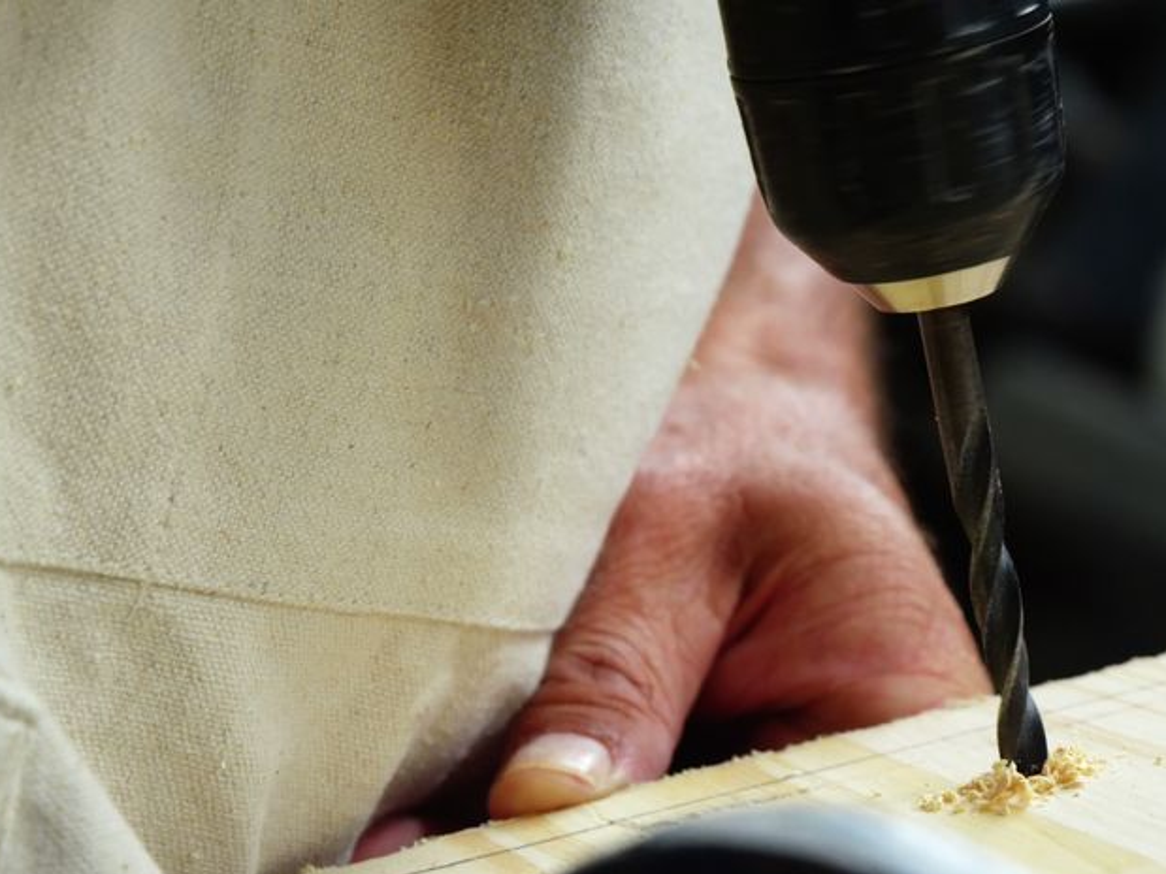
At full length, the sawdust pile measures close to 1.3 inches.
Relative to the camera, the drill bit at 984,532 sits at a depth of 18.8 inches.
